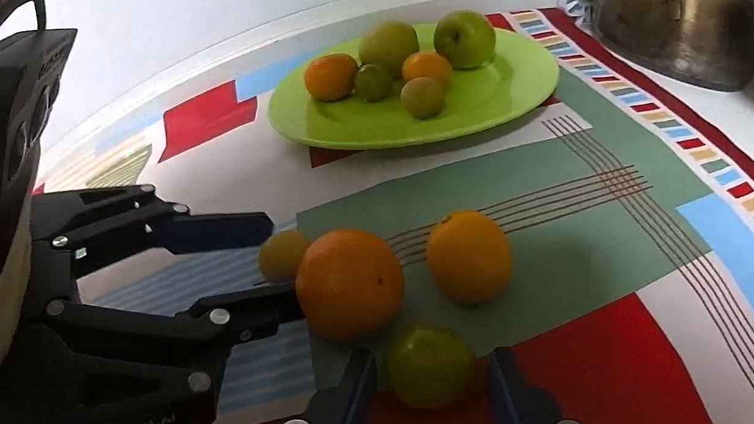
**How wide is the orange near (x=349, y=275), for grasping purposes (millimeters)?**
38

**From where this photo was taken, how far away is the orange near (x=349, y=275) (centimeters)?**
12.1

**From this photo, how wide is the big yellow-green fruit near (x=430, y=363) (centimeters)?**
2.8

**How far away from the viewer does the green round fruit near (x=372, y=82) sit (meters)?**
0.242

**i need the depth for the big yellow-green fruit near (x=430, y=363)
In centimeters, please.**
10.9

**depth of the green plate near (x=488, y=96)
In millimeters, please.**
237

